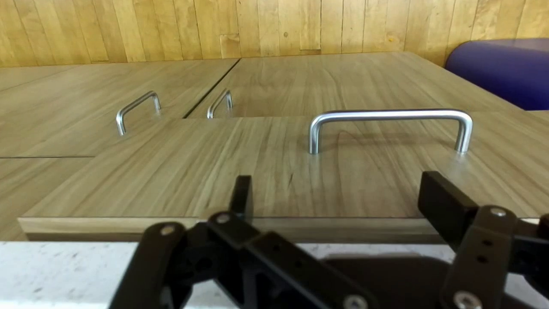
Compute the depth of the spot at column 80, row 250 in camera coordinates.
0.159 metres or so.

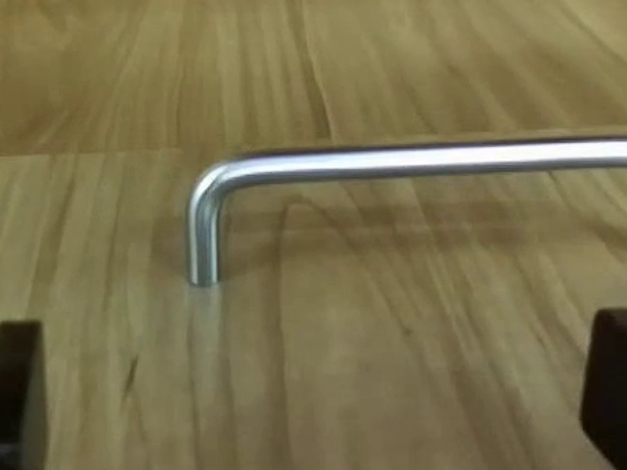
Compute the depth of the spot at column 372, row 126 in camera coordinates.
0.404 metres or so.

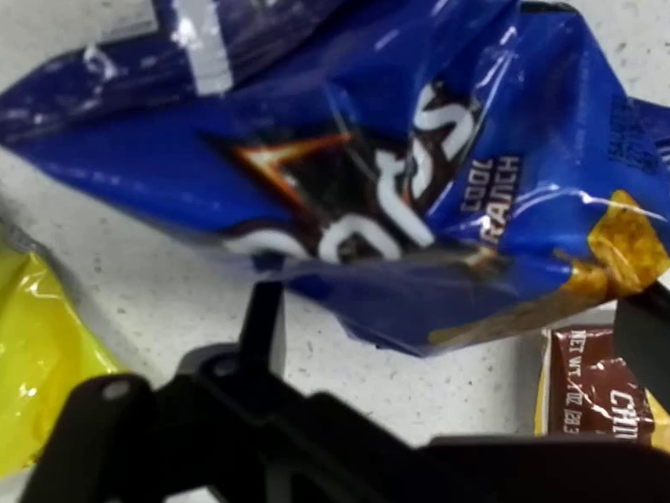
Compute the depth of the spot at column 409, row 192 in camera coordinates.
0.112 metres or so.

